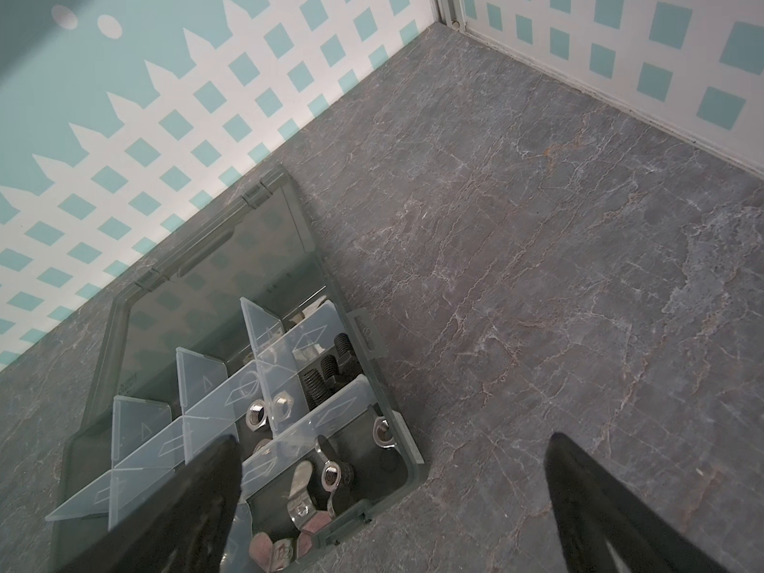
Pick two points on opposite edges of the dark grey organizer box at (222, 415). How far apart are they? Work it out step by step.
Physical size ~ 31.0 cm
Opposite edges: (54, 535), (367, 313)
Size in pixels = sqrt((367 - 54)**2 + (535 - 313)**2) = 384 px
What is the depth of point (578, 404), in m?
0.21
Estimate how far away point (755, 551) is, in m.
0.16
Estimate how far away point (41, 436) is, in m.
0.40
